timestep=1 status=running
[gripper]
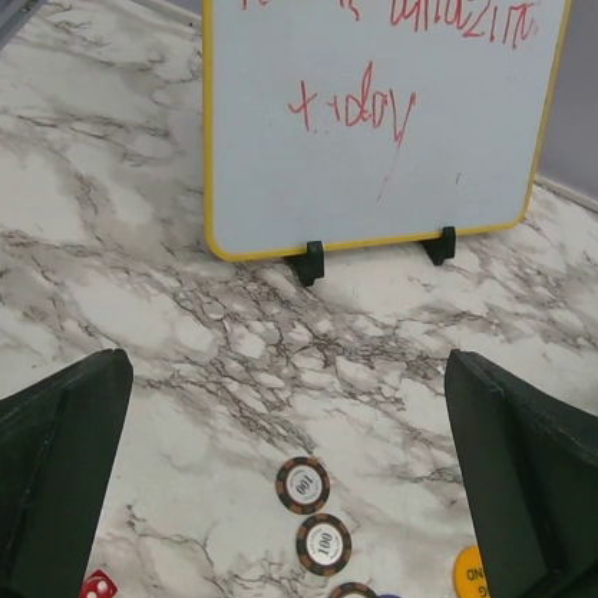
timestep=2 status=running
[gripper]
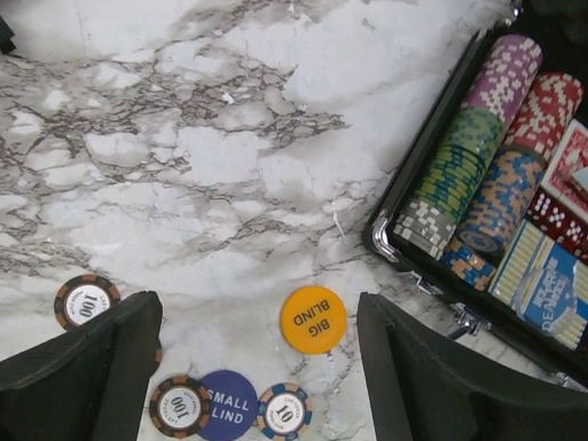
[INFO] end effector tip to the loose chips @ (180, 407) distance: 18 cm
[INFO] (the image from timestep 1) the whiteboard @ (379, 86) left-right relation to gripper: right
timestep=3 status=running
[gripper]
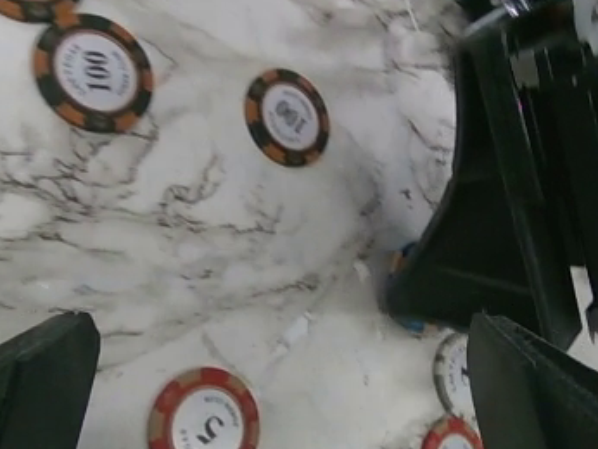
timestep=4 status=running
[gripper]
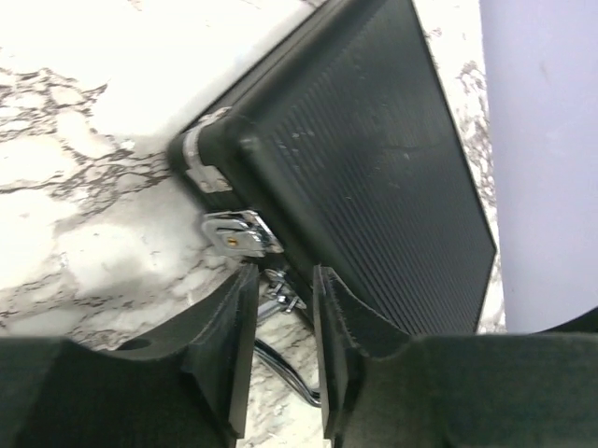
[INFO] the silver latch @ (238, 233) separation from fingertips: 4 cm
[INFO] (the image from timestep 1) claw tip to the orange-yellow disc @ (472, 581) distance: 34 cm
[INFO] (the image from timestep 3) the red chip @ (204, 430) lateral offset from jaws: left: 3 cm
